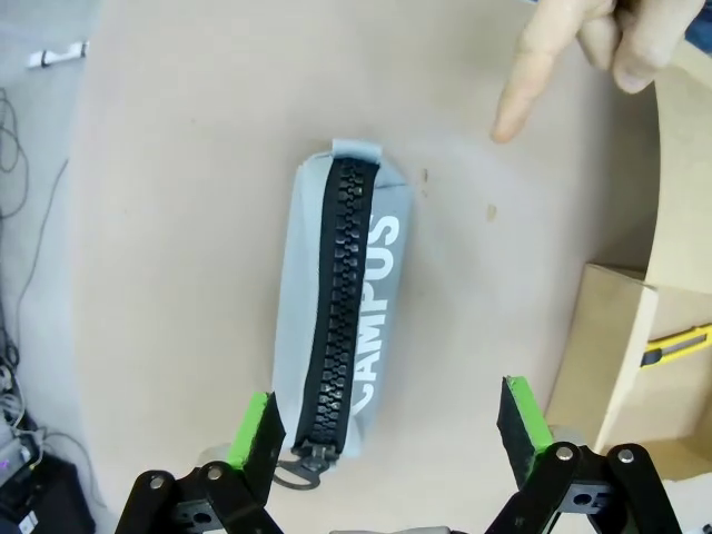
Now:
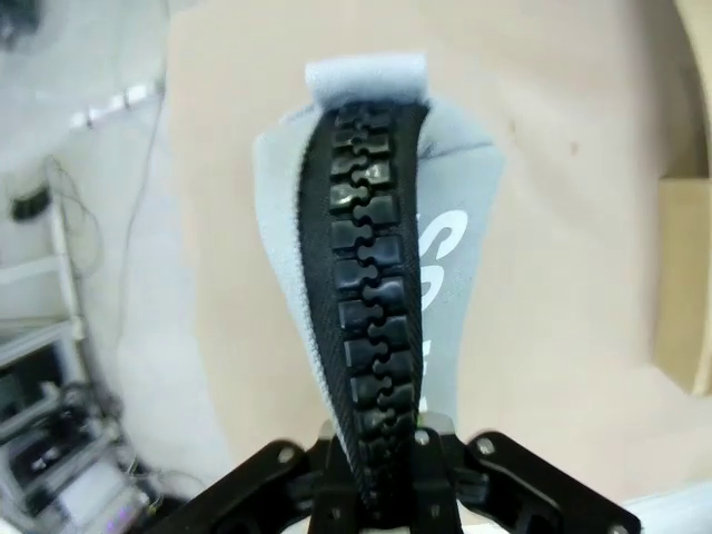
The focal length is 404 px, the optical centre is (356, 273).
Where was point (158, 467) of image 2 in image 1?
[45, 426]
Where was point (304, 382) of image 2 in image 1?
[161, 392]
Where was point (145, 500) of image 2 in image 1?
[26, 456]
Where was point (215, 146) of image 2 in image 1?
[117, 129]
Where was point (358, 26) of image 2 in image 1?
[291, 30]
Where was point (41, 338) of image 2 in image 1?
out of view
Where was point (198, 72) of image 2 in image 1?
[121, 47]
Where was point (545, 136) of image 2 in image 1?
[462, 193]
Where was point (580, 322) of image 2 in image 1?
[456, 394]
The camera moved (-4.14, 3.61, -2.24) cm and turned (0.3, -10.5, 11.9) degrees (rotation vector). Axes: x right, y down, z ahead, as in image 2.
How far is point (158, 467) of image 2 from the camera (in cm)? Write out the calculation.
Match in image 1: (45, 426)
Lens distortion: too large to triangulate
Depth ≈ 149.2 cm
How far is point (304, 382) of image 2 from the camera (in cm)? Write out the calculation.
Match in image 1: (161, 392)
Lens distortion: too large to triangulate
Depth ≈ 39.3 cm
